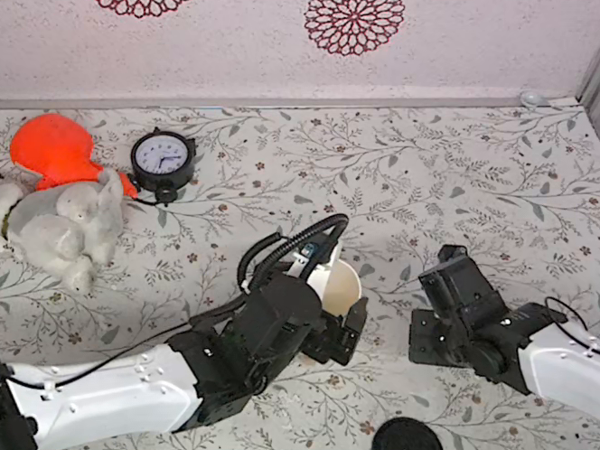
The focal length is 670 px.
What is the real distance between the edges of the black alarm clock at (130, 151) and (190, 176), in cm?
11.4
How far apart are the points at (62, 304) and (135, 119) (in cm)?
38.0
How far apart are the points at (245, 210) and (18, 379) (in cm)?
63.5
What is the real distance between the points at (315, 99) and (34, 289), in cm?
61.5
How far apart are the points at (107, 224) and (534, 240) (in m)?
0.66
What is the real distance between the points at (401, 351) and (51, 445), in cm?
57.4
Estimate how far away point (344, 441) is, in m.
0.86
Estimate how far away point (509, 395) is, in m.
0.90
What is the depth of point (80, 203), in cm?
94.7
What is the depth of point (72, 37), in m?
1.16
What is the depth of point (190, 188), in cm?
112.2
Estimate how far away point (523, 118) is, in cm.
122.8
